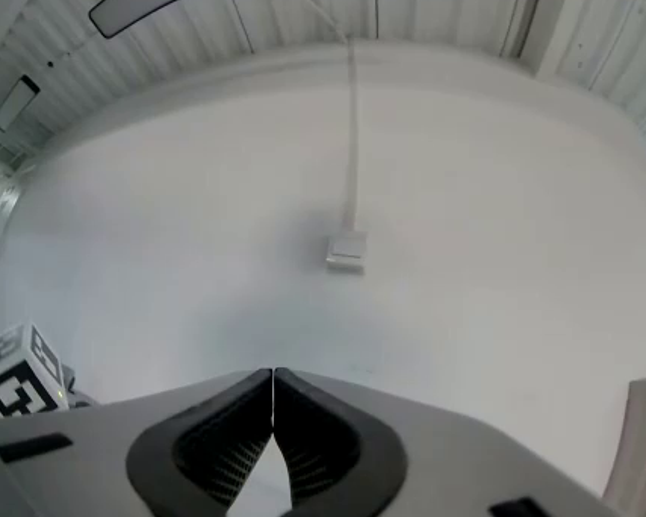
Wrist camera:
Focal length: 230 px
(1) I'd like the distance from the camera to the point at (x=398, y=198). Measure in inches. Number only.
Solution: 24.2
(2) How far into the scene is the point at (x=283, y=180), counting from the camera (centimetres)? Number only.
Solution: 66.5
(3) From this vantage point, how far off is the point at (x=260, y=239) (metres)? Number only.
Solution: 0.604
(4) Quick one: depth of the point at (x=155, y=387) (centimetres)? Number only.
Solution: 48.0
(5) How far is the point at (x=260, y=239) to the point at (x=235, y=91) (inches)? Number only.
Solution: 32.1
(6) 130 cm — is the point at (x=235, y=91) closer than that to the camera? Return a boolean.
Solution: true
